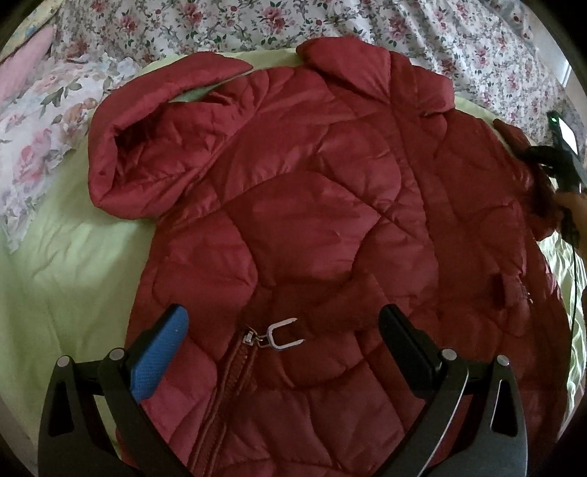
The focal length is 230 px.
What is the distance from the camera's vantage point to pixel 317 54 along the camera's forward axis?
223mm

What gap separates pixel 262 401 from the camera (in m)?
0.11

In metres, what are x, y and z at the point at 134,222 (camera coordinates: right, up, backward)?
(-0.146, 0.017, -0.187)

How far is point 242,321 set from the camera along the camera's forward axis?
134 mm

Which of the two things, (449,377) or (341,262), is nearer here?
(449,377)

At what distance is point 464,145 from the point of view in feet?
0.73

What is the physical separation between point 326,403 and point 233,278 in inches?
3.93

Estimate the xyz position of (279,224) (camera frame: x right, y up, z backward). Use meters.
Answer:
(-0.003, 0.011, -0.157)

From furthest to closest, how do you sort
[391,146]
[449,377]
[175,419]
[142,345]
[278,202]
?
[391,146] > [278,202] > [175,419] > [142,345] > [449,377]

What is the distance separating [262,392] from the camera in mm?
113

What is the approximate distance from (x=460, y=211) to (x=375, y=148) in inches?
4.57

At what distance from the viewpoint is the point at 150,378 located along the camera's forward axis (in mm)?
63

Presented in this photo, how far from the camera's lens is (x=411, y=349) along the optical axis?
0.233ft

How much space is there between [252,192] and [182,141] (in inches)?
3.60

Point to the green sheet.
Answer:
[66,264]

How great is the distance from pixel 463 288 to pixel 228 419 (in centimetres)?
20.6

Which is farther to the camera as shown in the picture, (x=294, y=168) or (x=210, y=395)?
(x=294, y=168)

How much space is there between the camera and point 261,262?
0.15 m
